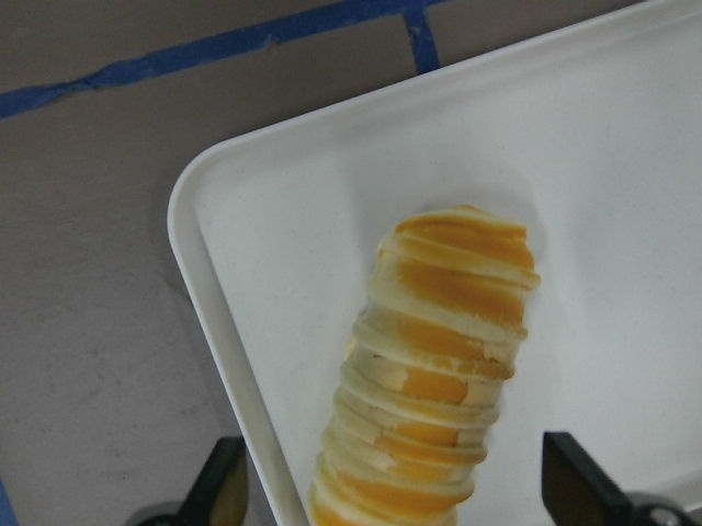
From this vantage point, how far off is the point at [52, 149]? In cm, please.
21cm.
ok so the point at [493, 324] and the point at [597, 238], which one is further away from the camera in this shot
The point at [597, 238].
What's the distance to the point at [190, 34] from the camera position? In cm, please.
21cm.
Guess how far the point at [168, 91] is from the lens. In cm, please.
21cm.
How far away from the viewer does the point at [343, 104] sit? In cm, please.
21cm.
